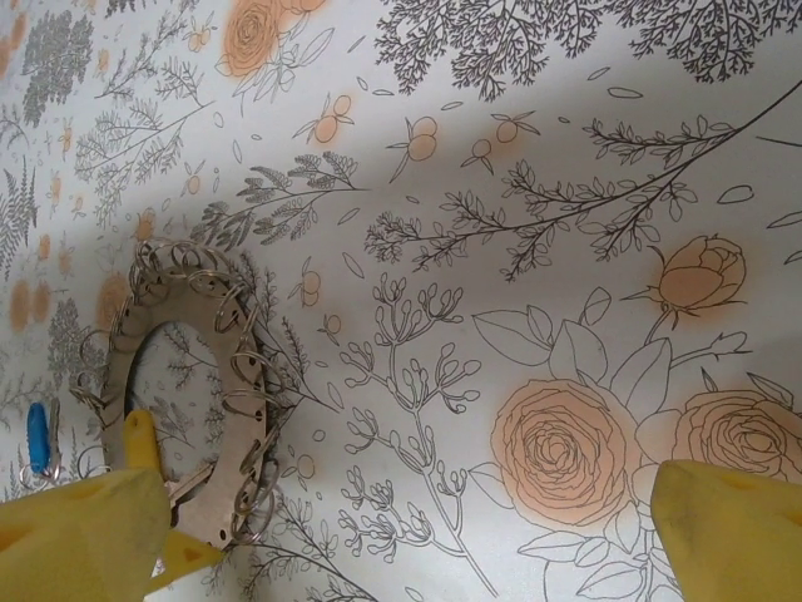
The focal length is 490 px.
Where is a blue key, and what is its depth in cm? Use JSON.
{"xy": [38, 423], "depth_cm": 32.1}
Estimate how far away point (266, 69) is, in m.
0.216
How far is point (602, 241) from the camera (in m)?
0.129
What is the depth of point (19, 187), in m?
0.382
